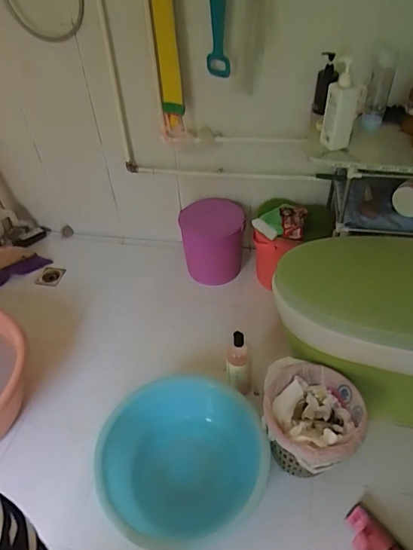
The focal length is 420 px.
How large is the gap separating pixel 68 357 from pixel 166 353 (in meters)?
0.408

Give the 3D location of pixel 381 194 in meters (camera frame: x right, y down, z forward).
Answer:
(0.552, -0.253, 1.322)

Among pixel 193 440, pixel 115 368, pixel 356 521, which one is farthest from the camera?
pixel 115 368

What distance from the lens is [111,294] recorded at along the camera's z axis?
1873 mm

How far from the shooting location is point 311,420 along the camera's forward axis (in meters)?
1.084

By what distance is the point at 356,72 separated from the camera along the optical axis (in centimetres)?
113.4

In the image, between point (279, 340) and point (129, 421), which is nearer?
point (129, 421)

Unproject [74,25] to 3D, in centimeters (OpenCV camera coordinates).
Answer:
(-42.1, -79.4, 133.8)

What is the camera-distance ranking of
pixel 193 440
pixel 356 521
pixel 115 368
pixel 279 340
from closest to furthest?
1. pixel 356 521
2. pixel 193 440
3. pixel 279 340
4. pixel 115 368

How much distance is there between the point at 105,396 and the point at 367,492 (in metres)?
1.019

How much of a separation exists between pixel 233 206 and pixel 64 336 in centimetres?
90.0

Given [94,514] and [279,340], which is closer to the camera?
[94,514]

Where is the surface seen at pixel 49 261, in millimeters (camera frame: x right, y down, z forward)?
(-703, -62, 1879)

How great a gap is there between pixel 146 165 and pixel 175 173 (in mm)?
119

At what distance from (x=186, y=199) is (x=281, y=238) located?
49.6cm

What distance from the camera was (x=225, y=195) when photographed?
5.723ft

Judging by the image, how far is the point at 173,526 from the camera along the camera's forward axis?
3.517 ft

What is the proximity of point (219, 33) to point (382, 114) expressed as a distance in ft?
1.835

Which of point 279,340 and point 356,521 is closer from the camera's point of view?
point 356,521

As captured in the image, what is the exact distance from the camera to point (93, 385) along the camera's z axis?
5.613 feet

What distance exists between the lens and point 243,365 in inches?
49.57

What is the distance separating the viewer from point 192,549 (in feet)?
3.383

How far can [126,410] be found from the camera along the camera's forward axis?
122.7cm
